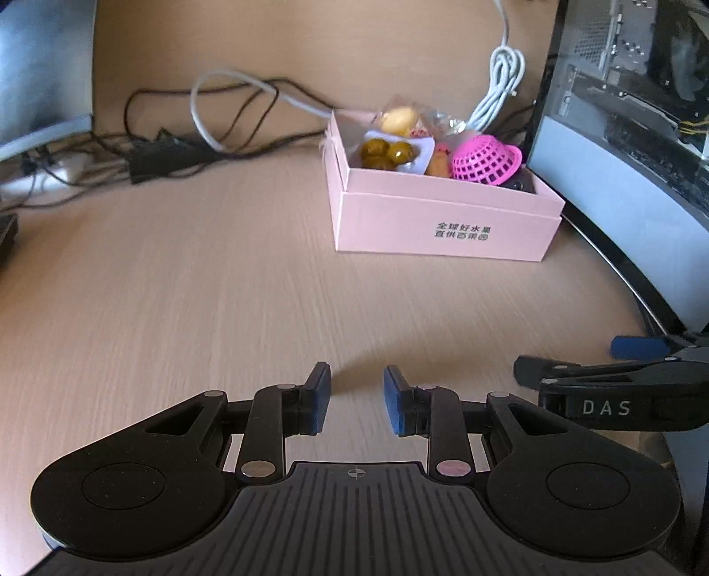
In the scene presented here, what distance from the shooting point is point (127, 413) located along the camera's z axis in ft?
0.44

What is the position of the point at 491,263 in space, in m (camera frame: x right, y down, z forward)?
(0.117, -0.025, 0.270)

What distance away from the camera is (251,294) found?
21.0 centimetres

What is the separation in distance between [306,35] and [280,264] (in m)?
0.31

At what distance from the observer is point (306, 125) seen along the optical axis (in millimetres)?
405

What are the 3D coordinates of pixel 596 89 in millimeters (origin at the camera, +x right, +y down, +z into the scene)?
(306, -259, 277)

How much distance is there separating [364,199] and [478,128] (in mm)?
303

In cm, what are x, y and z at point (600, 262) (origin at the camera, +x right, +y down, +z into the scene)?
(28.6, -3.4, 31.0)

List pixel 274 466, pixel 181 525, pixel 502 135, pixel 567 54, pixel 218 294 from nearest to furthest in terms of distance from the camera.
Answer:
pixel 181 525
pixel 274 466
pixel 218 294
pixel 567 54
pixel 502 135

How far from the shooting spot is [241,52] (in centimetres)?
31.4

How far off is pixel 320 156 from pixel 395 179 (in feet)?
0.72

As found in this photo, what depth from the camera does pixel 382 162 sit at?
10.64 inches

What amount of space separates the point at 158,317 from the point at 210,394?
125 mm

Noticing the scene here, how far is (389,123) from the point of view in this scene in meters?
0.32

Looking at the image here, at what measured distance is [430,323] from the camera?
21.1cm

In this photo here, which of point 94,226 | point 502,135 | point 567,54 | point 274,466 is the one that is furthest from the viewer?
point 502,135

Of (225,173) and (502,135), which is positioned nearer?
(225,173)

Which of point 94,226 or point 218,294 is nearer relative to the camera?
point 218,294

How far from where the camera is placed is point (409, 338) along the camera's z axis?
0.655 feet

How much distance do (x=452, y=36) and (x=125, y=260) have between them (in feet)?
1.53

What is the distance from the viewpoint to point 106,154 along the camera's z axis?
1.127 feet

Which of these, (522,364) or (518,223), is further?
(518,223)

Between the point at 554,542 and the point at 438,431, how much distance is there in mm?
42
